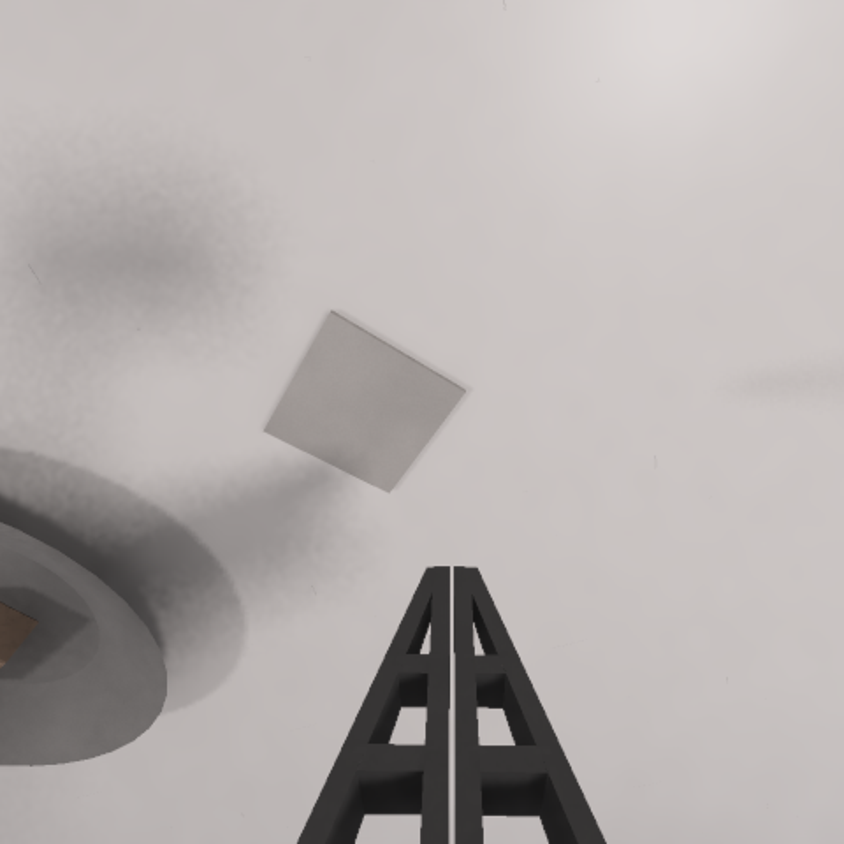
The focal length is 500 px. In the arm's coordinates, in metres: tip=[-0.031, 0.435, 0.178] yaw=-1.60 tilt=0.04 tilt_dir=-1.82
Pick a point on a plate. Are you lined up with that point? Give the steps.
Plate: pixel (58, 672)
Going straight down, the gripper lands at: (444, 402)
Gap right in the image ≈ -0.187 m
Gap up in the image ≈ -0.145 m
Image right, in the arm's axes = (cos(yaw), sin(yaw)) = (cos(-1.60), sin(-1.60)) = (-0.029, -1.000)
Image up, in the arm's axes = (-sin(yaw), cos(yaw)) = (1.000, -0.029)
Move = gap right * image right + gap up * image up = -0.187 * (-0.029, -1.000) + (-0.145) * (1.000, -0.029) = (-0.140, 0.191) m
New position = tip + move = (-0.031, 0.435) + (-0.140, 0.191) = (-0.171, 0.626) m
Distance to move = sqrt((-0.140)^2 + 0.191^2) = 0.237 m
Lined up (within 0.02 m)? 0.237 >= 0.02, so no
